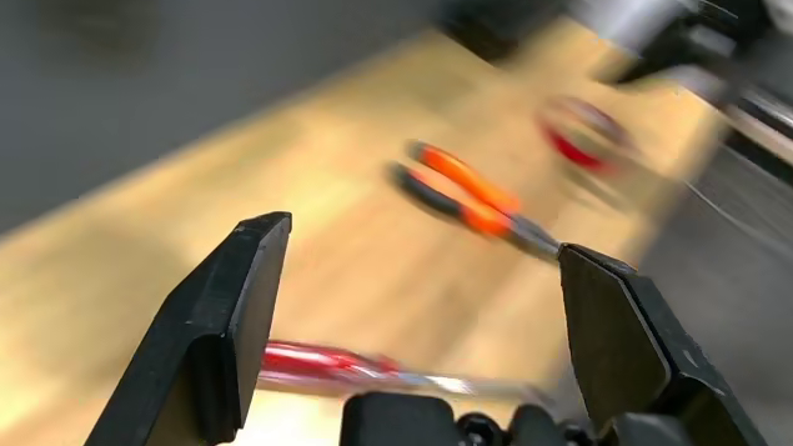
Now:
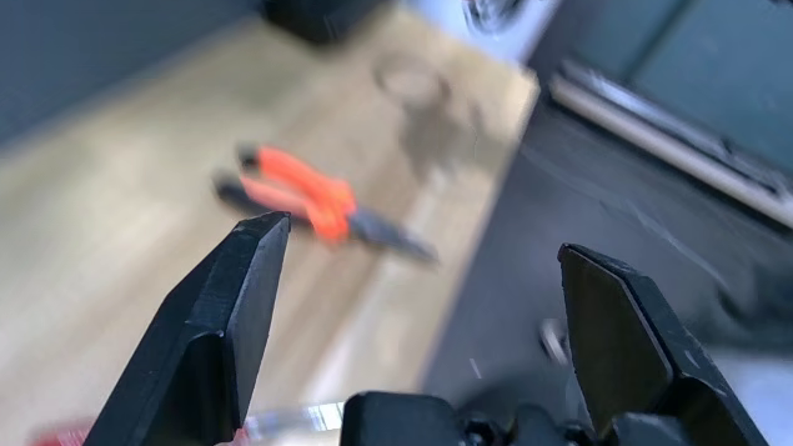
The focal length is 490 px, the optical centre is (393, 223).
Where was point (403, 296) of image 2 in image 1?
[543, 297]
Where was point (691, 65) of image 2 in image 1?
out of view
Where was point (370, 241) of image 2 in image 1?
[518, 241]
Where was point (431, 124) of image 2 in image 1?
[589, 143]
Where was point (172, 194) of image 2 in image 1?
[355, 175]
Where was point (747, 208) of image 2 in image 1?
out of view
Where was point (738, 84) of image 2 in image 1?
out of view
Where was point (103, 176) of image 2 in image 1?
[304, 154]
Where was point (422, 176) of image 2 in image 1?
[575, 191]
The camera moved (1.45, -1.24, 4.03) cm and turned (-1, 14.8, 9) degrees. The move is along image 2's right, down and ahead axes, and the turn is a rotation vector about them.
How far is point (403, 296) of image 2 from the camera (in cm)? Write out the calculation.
Match in image 1: (543, 297)
Lens distortion: small
Without the rotation = (543, 297) rotated by (1, -14.8, -9) degrees = (421, 272)
Parallax in y = 272 - 296 = -24 px
Pixels from centre = 272 - 223 = 49 px
Depth = (focal length * move down - pixels from centre * move ahead) / parallax = (490 * (-1.24) - 49 * 4.03) / (-24) = (-607.6 - 197.47) / (-24) = -805.07 / (-24) = 33.5 cm
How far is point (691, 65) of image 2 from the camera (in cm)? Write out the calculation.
Match in image 1: out of view, so can't triangulate
Depth ~ 180.8 cm
